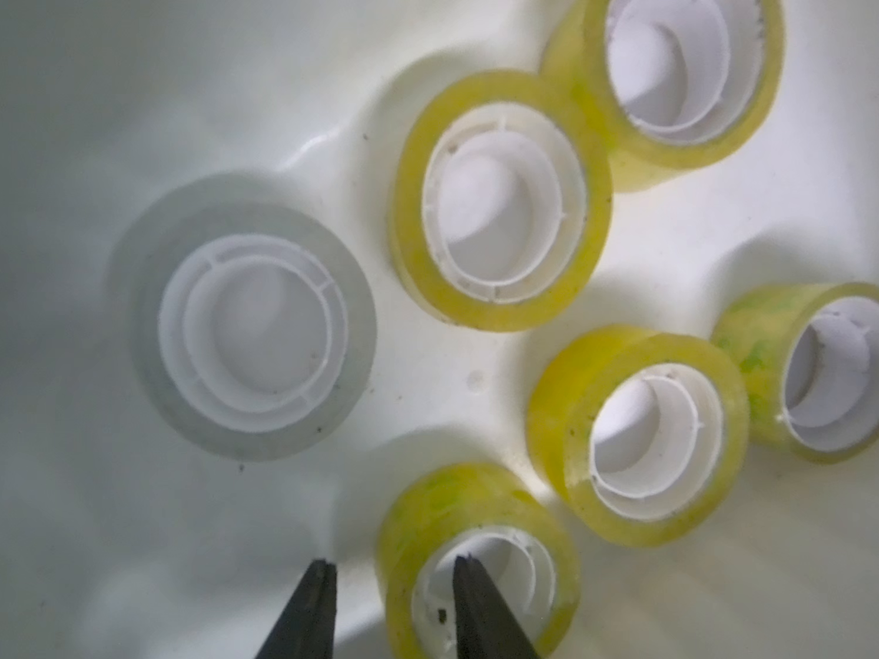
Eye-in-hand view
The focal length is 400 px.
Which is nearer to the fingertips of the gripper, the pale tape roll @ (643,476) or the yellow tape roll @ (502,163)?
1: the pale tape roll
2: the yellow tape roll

1

